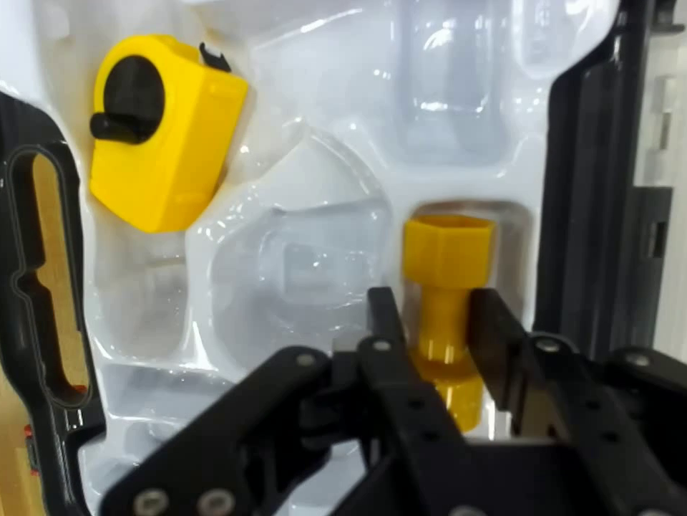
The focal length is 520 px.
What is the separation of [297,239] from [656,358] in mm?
109

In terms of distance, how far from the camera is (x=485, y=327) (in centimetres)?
15.1

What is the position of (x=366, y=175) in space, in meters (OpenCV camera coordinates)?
(0.007, -0.026, 0.163)

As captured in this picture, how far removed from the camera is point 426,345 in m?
0.153

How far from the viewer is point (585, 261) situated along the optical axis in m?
0.148

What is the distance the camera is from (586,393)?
0.101 m

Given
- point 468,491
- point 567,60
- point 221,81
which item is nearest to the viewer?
point 468,491

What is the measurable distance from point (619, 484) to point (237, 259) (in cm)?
13.0

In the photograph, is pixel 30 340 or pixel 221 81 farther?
pixel 30 340

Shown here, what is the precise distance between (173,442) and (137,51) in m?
0.121

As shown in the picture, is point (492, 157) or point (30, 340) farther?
point (30, 340)

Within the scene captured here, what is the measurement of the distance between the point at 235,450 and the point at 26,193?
0.155m

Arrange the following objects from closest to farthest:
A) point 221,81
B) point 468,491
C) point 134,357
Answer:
point 468,491 < point 221,81 < point 134,357

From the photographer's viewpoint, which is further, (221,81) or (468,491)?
(221,81)

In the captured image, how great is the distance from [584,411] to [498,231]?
0.064m

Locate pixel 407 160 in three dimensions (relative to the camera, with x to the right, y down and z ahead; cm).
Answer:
(1.9, -2.8, 15.3)

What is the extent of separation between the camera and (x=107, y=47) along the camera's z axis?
17.0 centimetres

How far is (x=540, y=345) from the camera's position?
0.418ft

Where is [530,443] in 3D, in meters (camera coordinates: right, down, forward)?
(0.034, 0.034, 0.097)

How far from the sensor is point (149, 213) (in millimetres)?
168

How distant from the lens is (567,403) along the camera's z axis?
0.320ft

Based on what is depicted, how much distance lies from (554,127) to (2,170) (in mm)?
187

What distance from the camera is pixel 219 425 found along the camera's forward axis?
97 mm
